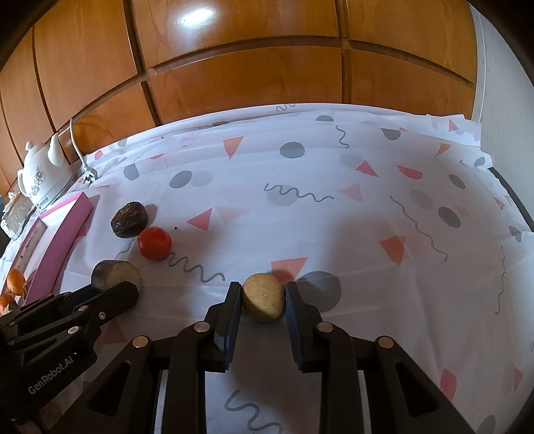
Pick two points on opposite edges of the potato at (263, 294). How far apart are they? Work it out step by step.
Actual span ~ 2.9 cm
Endpoints: (261, 322), (265, 273)
Span in the image = sqrt((265 - 261)**2 + (322 - 273)**2) = 49 px
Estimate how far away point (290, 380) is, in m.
0.088
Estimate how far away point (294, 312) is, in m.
0.089
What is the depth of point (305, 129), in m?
0.224
